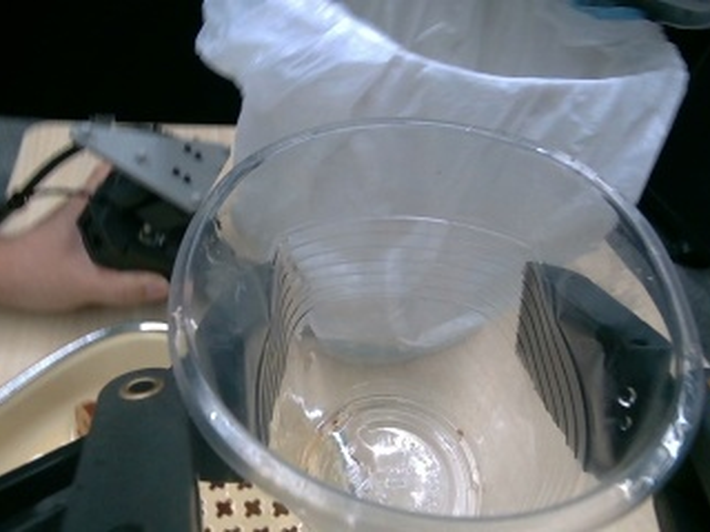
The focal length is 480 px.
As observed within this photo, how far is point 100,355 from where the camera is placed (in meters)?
0.21

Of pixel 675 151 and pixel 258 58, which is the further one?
pixel 675 151

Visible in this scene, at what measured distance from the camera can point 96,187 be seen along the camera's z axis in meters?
0.30

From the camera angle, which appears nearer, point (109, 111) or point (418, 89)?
point (418, 89)

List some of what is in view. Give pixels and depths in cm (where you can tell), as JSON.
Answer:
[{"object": "cup", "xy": [424, 333]}, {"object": "bin bag", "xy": [458, 94], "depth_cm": 19.1}]

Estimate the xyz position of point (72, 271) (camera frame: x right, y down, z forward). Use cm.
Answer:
(-18.0, 0.4, 30.6)

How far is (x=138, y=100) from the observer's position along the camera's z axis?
1301mm

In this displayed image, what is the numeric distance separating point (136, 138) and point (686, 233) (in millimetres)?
1795

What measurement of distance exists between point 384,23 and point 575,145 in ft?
0.62

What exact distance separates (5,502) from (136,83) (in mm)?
1403

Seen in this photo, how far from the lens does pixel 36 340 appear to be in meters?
0.34

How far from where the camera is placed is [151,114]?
1336mm

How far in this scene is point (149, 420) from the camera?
0.213 feet

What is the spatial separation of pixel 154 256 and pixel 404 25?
0.24 metres

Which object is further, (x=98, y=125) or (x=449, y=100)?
(x=98, y=125)

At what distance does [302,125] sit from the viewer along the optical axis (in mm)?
221

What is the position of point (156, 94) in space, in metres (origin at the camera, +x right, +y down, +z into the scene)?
(-0.533, -0.462, 1.294)

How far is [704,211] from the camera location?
150.5cm
